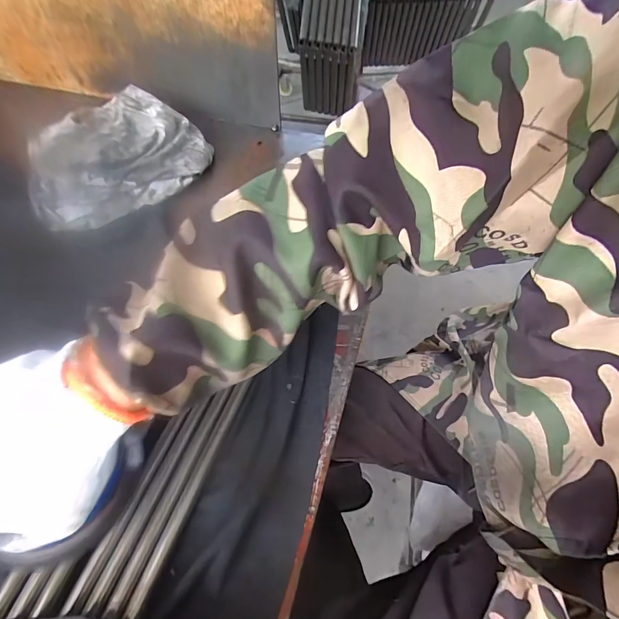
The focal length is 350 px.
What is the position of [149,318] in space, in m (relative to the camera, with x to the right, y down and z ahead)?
(-0.084, 0.004, 0.181)

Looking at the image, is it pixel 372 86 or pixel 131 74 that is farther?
pixel 372 86

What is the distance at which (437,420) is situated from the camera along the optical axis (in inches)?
15.94

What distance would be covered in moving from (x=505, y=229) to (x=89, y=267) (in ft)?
1.509

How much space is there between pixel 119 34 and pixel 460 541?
34.82 inches

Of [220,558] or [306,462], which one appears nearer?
[220,558]

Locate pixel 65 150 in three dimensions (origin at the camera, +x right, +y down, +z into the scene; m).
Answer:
(-0.320, -0.208, 0.453)

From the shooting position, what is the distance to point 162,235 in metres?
0.438

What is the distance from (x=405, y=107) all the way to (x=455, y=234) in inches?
2.96

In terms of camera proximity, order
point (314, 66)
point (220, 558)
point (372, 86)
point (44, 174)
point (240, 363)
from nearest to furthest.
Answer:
1. point (240, 363)
2. point (220, 558)
3. point (44, 174)
4. point (314, 66)
5. point (372, 86)

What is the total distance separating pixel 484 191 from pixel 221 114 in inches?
23.50

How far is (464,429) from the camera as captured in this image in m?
0.400

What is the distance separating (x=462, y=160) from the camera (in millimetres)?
179

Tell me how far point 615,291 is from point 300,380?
0.250 m

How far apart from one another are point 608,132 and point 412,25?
214.0 centimetres

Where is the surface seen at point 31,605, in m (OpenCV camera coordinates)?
(-0.196, 0.209, 0.244)

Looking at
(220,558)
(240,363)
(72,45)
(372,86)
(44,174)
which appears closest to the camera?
(240,363)

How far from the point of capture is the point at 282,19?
1394 millimetres

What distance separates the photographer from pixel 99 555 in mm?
263

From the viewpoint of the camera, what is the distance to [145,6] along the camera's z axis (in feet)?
1.685

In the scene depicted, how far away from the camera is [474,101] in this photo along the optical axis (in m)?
0.180

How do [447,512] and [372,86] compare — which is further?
[372,86]

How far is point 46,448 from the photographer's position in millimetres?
200
